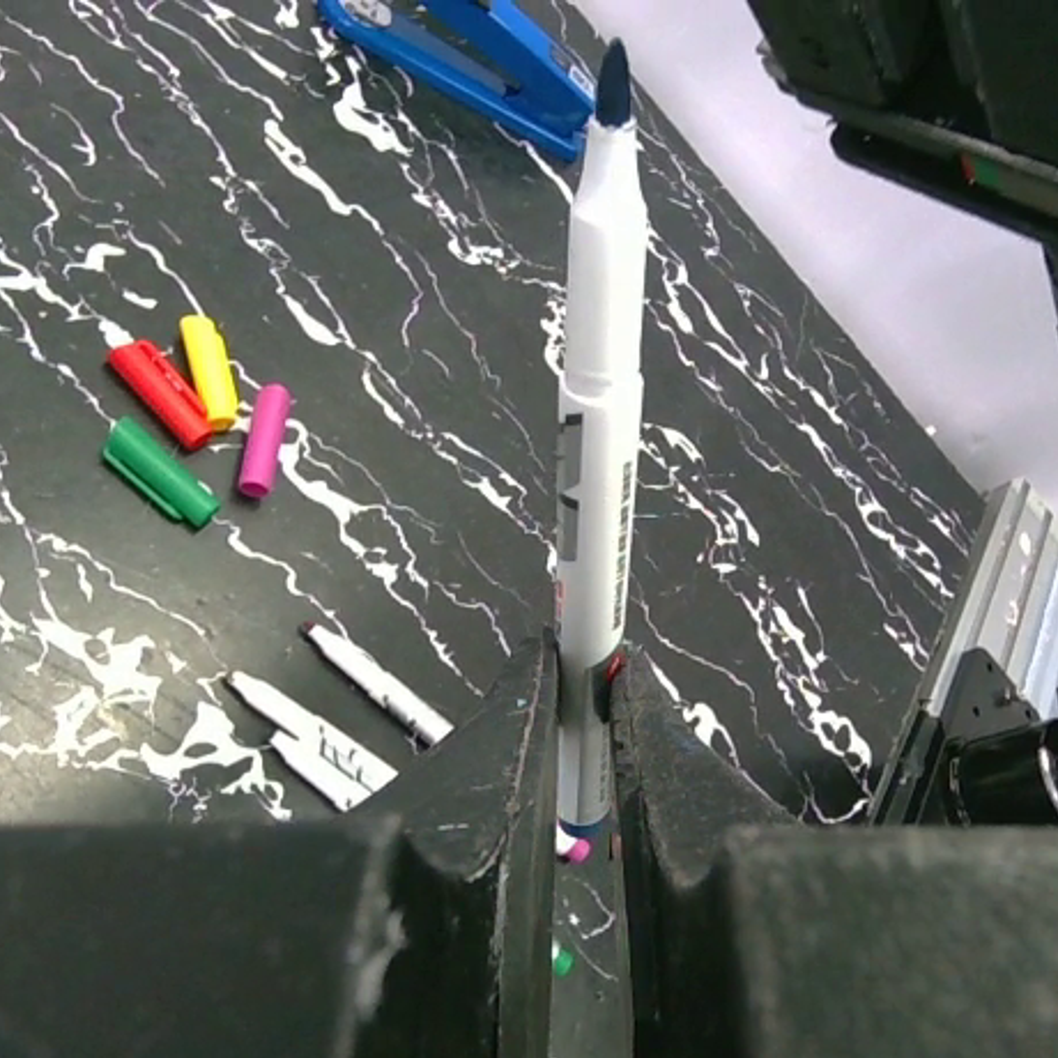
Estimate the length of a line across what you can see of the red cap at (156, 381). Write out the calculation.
Physical span ≈ 4.1 cm
Edge pixels: (124, 345), (207, 437)
Apparent span = √((207 - 124)² + (437 - 345)²) = 124 px
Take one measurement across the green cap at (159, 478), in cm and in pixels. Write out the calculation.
Physical span ≈ 4.1 cm
Edge pixels: (111, 432), (206, 522)
Apparent span = √((206 - 111)² + (522 - 432)²) = 131 px
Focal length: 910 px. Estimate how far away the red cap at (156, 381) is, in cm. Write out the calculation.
Depth = focal length × physical span / apparent span = 910 × 4.1 / 124 = 30.1 cm
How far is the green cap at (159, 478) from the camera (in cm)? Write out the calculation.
Depth = focal length × physical span / apparent span = 910 × 4.1 / 131 = 28.5 cm
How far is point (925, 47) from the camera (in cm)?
10.9
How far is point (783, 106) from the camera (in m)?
0.602
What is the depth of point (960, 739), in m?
0.496
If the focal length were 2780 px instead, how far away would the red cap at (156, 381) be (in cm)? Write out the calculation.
Depth = focal length × physical span / apparent span = 2780 × 4.1 / 124 = 91.9 cm
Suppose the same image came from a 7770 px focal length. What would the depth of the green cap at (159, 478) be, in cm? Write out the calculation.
Depth = focal length × physical span / apparent span = 7770 × 4.1 / 131 = 243.2 cm
